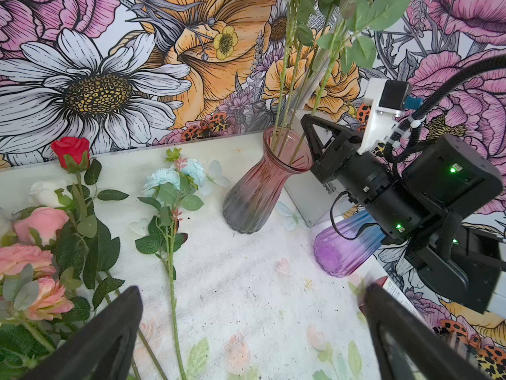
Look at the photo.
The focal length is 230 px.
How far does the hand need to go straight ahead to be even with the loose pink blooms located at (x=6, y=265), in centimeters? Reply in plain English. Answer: 11.1 centimetres forward.
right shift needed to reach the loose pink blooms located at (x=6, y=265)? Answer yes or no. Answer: No.
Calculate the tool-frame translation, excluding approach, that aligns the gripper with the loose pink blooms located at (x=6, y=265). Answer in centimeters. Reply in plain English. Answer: It's 26.8 centimetres left and 10.7 centimetres down.
